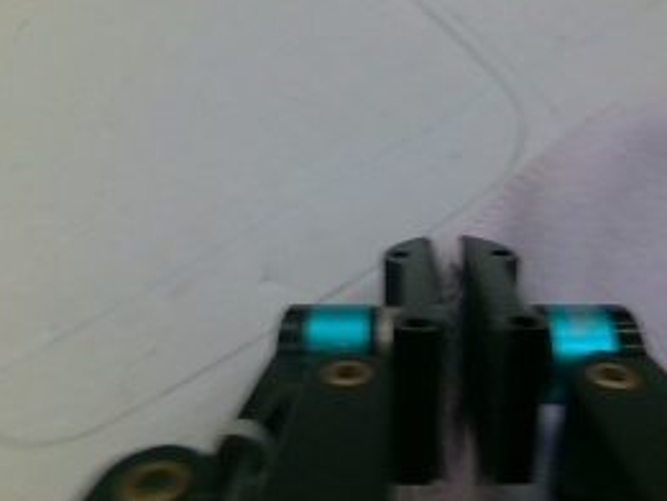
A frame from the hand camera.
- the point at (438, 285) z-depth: 8.7 cm.
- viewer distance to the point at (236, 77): 16.0 cm.
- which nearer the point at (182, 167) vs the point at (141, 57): The point at (182, 167).
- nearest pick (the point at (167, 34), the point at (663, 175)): The point at (663, 175).
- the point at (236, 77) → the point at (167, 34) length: 3.2 cm.
